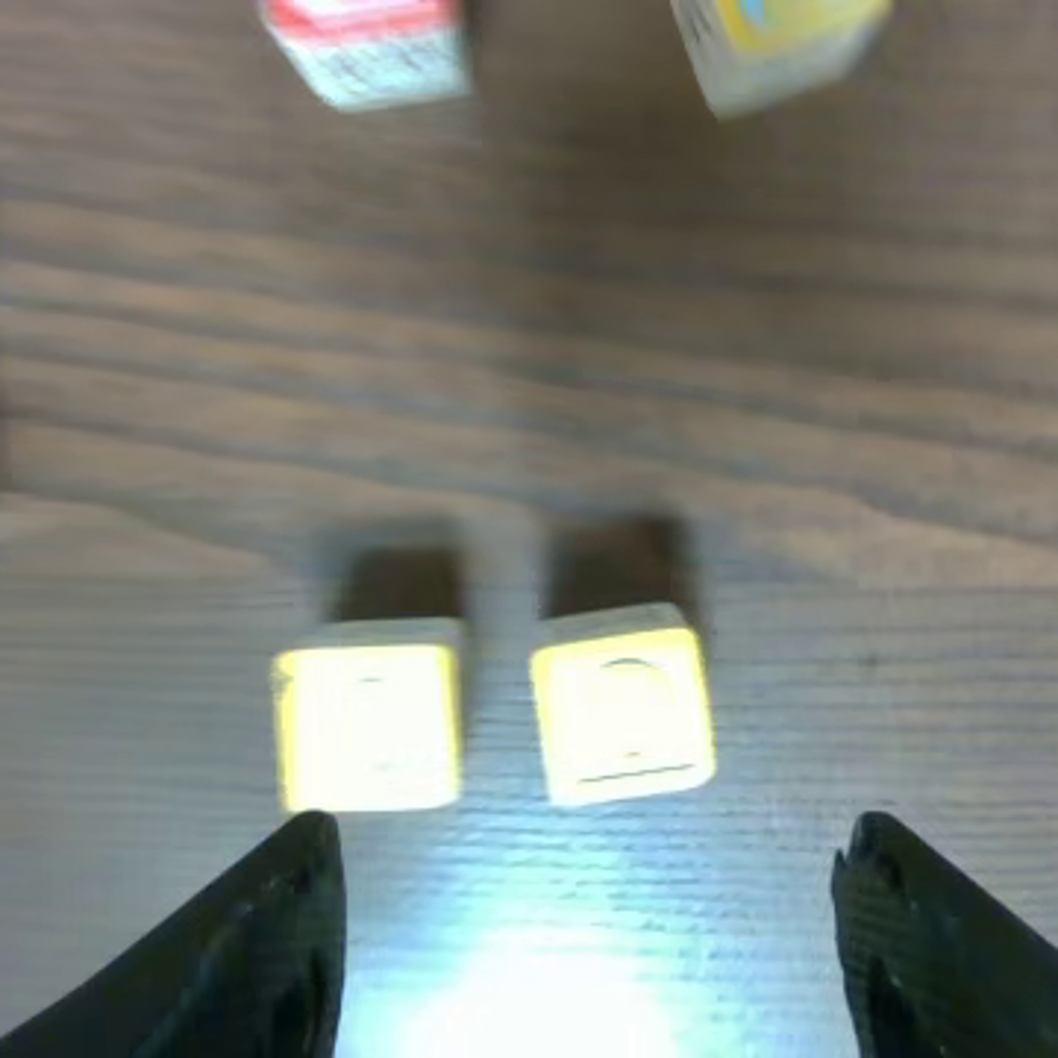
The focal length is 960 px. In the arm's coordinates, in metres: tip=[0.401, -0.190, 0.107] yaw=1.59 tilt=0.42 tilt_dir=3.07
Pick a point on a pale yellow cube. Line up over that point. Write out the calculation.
Pale yellow cube: pixel (618, 677)
Where the gripper would land: (559, 699)
Offset right in the image ≈ 0.011 m
Offset up in the image ≈ 0.005 m
Image right, in the arm's axes = (cos(yaw), sin(yaw)) = (cos(1.59), sin(1.59)) = (-0.019, 1.000)
Image up, in the arm's axes = (-sin(yaw), cos(yaw)) = (-1.000, -0.019)
Move = offset right * image right + offset up * image up = 0.011 * (-0.019, 1.000) + 0.005 * (-1.000, -0.019) = (-0.005, 0.011) m
New position = tip + move = (0.401, -0.190) + (-0.005, 0.011) = (0.396, -0.179) m
Distance to move = sqrt((-0.005)^2 + 0.011^2) = 0.012 m
Lined up to begin with (within 0.02 m)? 0.012 < 0.02, so yes
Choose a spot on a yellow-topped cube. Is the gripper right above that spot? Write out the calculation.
Yellow-topped cube: pixel (371, 680)
Where the gripper would land: (559, 699)
Offset right in the image ≈ -0.034 m
Offset up in the image ≈ 0.004 m
Image right, in the arm's axes = (cos(yaw), sin(yaw)) = (cos(1.59), sin(1.59)) = (-0.019, 1.000)
Image up, in the arm's axes = (-sin(yaw), cos(yaw)) = (-1.000, -0.019)
Move = offset right * image right + offset up * image up = -0.034 * (-0.019, 1.000) + 0.004 * (-1.000, -0.019) = (-0.003, -0.034) m
New position = tip + move = (0.401, -0.190) + (-0.003, -0.034) = (0.398, -0.224) m
Distance to move = sqrt((-0.003)^2 + (-0.034)^2) = 0.034 m
Lined up (within 0.02 m)? 0.034 >= 0.02, so no
